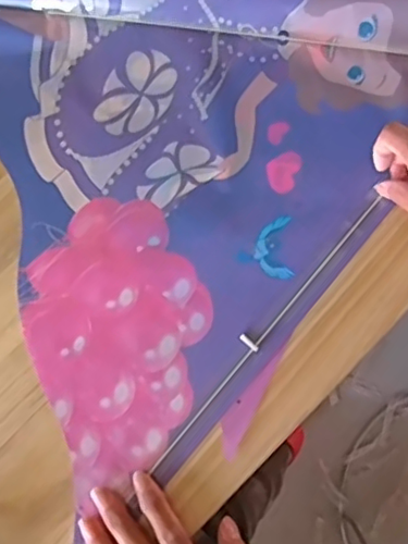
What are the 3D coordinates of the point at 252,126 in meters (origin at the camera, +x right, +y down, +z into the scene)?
(0.044, -0.131, 0.566)

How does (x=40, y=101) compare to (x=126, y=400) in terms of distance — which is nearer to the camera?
(x=126, y=400)

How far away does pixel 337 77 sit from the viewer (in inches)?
22.17

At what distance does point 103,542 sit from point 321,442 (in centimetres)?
59.3

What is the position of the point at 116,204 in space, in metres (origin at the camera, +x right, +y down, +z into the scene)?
(-0.075, -0.060, 0.564)

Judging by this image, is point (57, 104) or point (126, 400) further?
point (57, 104)

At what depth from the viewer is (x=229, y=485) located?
51.1cm

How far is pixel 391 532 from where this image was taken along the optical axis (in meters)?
1.003

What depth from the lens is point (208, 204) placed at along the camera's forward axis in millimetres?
558

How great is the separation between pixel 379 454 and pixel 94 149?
0.699 meters

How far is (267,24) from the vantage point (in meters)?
0.571

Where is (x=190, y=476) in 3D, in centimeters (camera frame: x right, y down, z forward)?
(-0.9, 15.3, 51.5)

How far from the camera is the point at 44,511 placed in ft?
1.752

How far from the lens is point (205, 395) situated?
53.3cm

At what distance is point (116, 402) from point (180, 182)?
189mm

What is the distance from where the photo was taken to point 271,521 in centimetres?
103.0

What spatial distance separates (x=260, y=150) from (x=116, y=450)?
10.79 inches

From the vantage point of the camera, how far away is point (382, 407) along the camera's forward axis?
1.030 meters

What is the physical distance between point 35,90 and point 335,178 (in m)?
0.289

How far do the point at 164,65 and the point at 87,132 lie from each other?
94mm
